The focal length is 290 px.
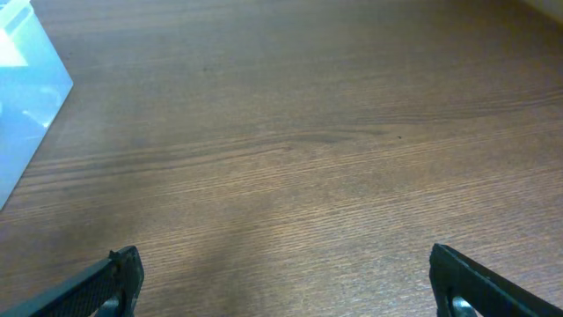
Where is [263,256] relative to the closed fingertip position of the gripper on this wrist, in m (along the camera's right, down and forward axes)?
(-0.011, 0.039, 0.116)

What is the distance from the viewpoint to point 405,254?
0.700 feet

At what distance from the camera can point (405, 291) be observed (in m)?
0.198

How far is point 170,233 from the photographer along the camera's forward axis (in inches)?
8.68

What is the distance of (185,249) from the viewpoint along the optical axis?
213 mm

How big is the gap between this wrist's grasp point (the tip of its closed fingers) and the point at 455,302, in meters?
0.053

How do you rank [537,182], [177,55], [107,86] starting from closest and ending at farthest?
[537,182] → [107,86] → [177,55]

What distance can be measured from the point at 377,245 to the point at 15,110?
31.8 cm

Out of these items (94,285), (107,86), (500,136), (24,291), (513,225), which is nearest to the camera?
(94,285)

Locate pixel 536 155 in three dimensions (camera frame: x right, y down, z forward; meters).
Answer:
(0.250, -0.002, 0.275)

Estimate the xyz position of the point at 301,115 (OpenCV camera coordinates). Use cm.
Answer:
(2.4, -4.4, 30.4)

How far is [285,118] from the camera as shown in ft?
0.987

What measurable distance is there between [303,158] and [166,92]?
0.179 metres

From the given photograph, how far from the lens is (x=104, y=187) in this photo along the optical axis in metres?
0.246

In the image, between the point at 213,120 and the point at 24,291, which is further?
the point at 213,120

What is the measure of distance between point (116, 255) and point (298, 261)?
14.8 cm

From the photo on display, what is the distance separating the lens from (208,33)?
1.334ft

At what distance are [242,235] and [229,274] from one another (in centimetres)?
3.0

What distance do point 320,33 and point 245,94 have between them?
169 millimetres

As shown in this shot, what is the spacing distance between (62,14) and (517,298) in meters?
0.595

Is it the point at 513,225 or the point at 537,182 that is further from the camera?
the point at 537,182

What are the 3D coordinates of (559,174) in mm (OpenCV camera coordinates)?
(258, 16, 261)

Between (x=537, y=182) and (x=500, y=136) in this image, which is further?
(x=500, y=136)

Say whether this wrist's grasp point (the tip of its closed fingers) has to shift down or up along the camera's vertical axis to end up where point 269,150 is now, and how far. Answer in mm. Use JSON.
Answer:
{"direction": "up", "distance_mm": 42}

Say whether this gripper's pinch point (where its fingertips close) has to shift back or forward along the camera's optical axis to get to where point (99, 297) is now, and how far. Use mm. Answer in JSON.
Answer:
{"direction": "back", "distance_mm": 21}

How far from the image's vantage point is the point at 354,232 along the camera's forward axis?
22.4 centimetres

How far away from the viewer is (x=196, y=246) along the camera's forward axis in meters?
0.215
